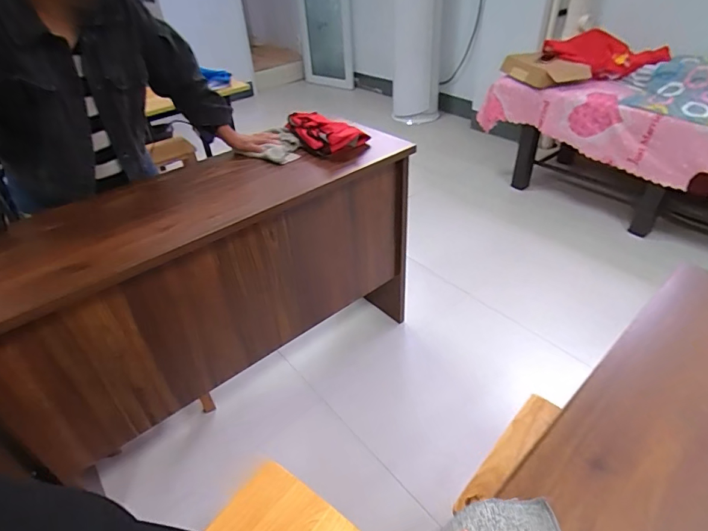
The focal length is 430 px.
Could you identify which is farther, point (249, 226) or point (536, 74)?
point (536, 74)

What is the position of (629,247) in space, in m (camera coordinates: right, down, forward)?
(1.338, -0.089, 2.093)

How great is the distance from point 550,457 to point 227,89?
6.419ft

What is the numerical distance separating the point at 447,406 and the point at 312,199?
1.066 metres

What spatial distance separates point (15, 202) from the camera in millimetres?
1110

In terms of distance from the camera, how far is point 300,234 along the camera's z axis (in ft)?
3.764

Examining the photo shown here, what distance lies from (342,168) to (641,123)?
1.420 metres

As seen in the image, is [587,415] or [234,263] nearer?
[587,415]

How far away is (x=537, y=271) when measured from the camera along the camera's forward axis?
84.78 inches

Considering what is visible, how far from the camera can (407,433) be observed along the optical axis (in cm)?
176.0

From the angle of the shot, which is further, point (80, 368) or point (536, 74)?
point (536, 74)

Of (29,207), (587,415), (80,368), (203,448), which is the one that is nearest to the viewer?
(587,415)

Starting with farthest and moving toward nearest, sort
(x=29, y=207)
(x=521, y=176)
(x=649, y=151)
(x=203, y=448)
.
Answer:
(x=521, y=176), (x=649, y=151), (x=203, y=448), (x=29, y=207)

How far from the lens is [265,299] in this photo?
4.042ft

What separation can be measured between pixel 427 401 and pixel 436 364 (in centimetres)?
16.7

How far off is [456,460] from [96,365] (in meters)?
1.348

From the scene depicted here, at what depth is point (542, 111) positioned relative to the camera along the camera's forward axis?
2056mm

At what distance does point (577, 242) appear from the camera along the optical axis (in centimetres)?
222.0

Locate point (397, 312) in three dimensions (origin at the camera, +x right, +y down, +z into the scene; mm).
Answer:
(169, 183, 1689)

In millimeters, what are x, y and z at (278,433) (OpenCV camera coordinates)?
(-241, 534, 1372)

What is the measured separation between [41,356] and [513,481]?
93.4 centimetres

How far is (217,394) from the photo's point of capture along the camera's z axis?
4.793 feet

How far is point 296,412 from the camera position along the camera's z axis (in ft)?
4.613
